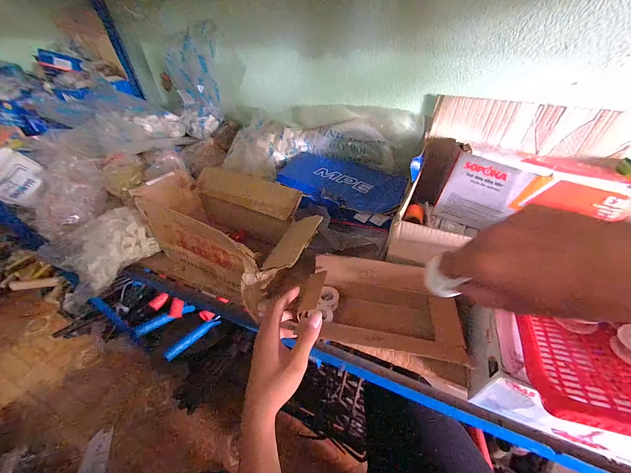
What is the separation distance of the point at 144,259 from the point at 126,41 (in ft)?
2.12

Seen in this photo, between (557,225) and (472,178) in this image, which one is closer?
(557,225)

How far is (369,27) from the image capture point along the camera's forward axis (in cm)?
54.2

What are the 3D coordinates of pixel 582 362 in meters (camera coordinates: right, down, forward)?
(0.304, 0.143, 0.301)

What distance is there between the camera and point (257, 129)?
654mm

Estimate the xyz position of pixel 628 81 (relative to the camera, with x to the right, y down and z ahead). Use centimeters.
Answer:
(52.2, -25.8, 44.2)

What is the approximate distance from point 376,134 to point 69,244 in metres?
0.76

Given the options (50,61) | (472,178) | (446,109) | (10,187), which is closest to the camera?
(472,178)

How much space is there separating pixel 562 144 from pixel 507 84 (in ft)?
0.52

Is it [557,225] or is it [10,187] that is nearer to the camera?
[557,225]

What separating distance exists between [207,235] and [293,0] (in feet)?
1.75

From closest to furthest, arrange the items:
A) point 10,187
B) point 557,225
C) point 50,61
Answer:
point 557,225 → point 10,187 → point 50,61

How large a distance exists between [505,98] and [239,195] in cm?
56.6

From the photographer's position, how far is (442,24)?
48.5cm

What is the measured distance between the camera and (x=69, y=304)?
3.570ft

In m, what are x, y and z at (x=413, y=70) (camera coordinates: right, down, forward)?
(0.204, -0.347, 0.553)

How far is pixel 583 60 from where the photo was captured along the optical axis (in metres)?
0.45

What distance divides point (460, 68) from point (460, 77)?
0.02 metres

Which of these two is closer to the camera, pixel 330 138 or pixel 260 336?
pixel 260 336

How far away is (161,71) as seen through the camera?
0.80 metres

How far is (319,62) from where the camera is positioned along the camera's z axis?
630 millimetres

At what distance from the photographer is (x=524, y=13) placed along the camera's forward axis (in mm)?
437

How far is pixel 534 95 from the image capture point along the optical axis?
50.0 centimetres
